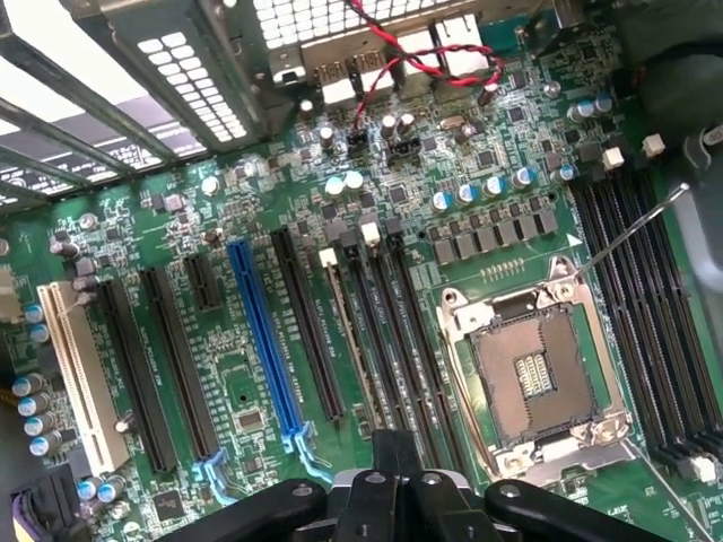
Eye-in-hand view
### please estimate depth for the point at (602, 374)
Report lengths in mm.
That's 218 mm.

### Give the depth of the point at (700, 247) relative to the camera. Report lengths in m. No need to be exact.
0.22 m or so.

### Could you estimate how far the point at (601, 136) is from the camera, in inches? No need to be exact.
Looks like 9 in.

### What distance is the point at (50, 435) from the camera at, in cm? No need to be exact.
Looks like 20 cm.

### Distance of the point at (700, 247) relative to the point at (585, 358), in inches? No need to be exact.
It comes to 3 in.

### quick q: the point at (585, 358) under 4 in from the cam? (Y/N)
N

